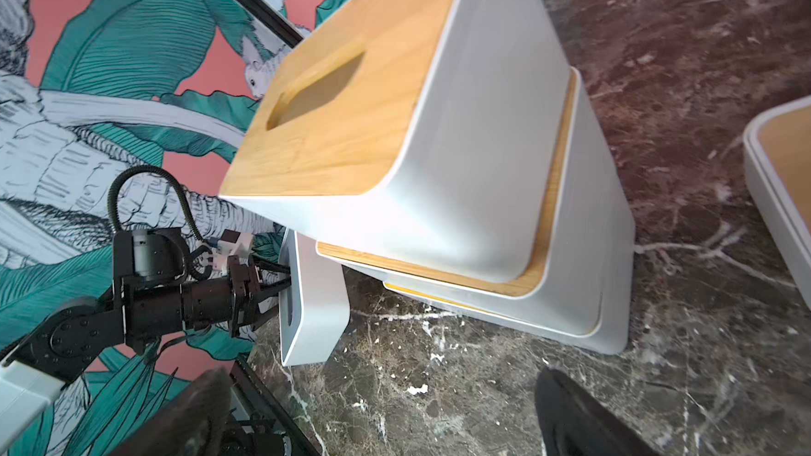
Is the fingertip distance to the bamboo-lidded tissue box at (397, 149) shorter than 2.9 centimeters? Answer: no
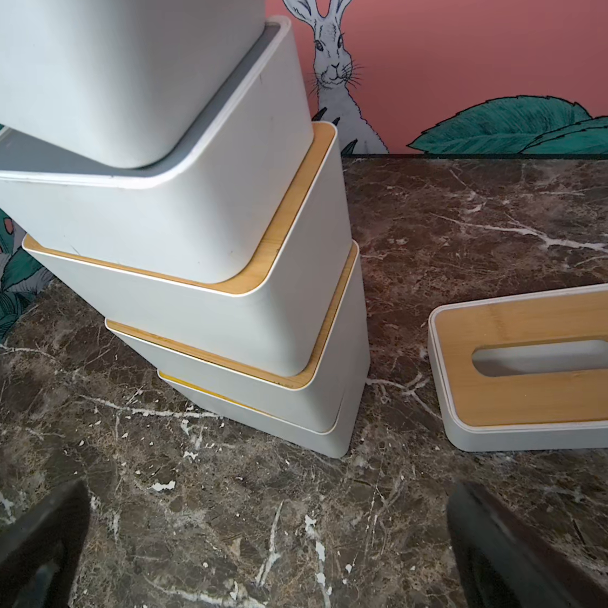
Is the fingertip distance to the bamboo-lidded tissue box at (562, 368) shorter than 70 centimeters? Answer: yes
